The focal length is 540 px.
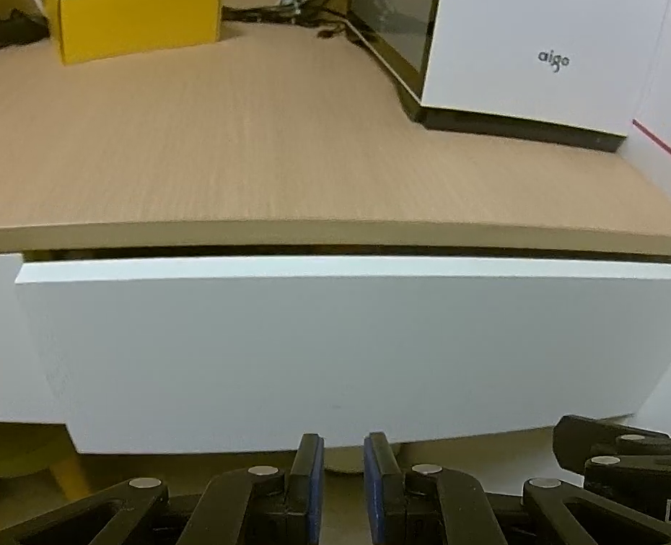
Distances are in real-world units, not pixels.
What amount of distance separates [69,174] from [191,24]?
1.067 feet

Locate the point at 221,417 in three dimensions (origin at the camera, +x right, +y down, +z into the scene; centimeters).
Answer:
(-7.3, 9.1, 33.4)

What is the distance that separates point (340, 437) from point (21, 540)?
312 mm

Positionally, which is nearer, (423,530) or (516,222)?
(423,530)

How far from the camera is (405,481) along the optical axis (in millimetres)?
105

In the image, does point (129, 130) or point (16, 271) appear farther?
point (129, 130)

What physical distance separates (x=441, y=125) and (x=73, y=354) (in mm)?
304

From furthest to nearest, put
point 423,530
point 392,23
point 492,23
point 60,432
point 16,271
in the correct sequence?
point 60,432 → point 392,23 → point 492,23 → point 16,271 → point 423,530

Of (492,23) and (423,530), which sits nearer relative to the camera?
(423,530)

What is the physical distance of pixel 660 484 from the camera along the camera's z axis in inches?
3.76

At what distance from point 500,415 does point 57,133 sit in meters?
0.386

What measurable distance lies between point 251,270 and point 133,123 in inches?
7.10

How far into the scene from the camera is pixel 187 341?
29.3 centimetres

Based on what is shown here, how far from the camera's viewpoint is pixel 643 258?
0.346m

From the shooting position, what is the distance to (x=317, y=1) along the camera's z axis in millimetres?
685

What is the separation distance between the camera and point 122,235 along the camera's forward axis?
274 mm

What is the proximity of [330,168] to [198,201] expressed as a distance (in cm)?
8.7

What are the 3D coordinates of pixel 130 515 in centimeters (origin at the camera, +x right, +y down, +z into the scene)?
(-3.3, 3.9, 7.8)

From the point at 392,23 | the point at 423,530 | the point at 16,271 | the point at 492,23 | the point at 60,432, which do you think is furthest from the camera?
the point at 60,432

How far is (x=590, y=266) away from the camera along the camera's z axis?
31.9 centimetres

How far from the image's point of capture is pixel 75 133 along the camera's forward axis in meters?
0.356

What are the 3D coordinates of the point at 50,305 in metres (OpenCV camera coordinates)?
(-0.151, 0.015, 0.263)

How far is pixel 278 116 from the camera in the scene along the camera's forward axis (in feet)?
1.298
